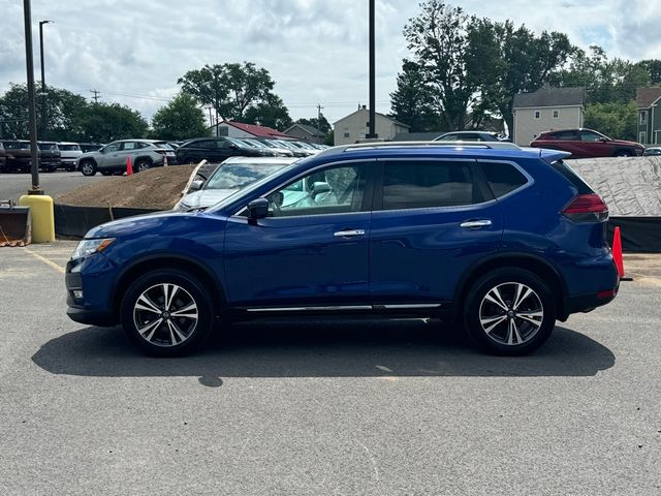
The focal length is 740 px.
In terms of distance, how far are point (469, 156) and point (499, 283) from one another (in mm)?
1138

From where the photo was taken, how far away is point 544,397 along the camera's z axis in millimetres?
5262

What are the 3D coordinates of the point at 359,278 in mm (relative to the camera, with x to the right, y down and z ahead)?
(248, 257, 6211)

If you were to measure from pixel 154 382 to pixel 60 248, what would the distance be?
9.03 m

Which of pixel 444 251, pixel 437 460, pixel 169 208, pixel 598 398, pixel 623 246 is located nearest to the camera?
pixel 437 460

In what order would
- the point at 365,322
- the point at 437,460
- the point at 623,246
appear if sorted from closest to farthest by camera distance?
the point at 437,460
the point at 365,322
the point at 623,246

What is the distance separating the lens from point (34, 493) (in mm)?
3750

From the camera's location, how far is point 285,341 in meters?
6.93

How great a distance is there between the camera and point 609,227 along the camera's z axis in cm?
1304

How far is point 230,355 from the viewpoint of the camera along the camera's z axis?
6395mm

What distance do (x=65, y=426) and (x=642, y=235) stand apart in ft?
36.8

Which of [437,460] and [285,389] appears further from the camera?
[285,389]

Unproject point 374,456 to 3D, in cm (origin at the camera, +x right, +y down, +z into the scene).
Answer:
(25, 119, 421)

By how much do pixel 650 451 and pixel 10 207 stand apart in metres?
13.2

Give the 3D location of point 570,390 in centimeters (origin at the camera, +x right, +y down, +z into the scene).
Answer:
(177, 105, 543)

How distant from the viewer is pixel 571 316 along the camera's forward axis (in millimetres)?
7914

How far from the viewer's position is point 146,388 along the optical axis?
5.49 m

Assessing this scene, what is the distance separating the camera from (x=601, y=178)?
16.3 metres

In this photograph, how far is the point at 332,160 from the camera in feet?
20.9

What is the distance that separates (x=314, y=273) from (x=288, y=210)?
1.93ft

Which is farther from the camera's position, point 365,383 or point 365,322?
point 365,322

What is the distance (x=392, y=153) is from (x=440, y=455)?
3011 mm

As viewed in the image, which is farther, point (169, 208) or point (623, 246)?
point (169, 208)
